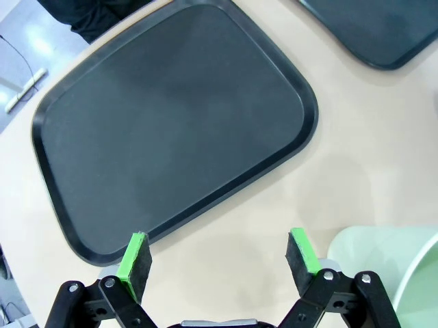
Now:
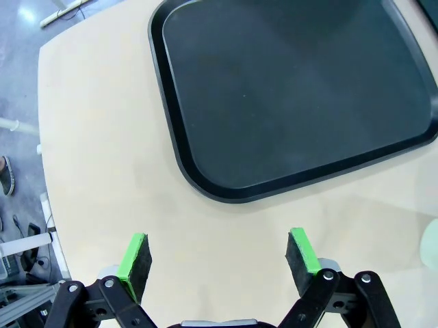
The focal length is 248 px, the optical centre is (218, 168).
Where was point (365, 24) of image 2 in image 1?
[198, 50]
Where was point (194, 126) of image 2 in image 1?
[72, 208]
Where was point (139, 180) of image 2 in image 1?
[54, 255]
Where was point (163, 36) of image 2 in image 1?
[42, 139]
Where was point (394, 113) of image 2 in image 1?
[242, 133]
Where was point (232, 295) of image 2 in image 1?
out of view
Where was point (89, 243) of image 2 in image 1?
[42, 305]
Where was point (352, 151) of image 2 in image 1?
[197, 192]
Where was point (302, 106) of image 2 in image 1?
[141, 166]
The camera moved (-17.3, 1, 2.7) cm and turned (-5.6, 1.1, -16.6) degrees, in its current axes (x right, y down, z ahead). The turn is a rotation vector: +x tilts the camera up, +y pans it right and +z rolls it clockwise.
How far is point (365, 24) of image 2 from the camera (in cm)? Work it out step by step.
Same point in image 1: (198, 50)
Lens distortion: too large to triangulate
Estimated depth ≈ 24.4 cm
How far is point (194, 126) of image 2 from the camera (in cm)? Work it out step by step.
Same point in image 1: (72, 208)
Lens distortion: too large to triangulate
Estimated depth ≈ 25.0 cm
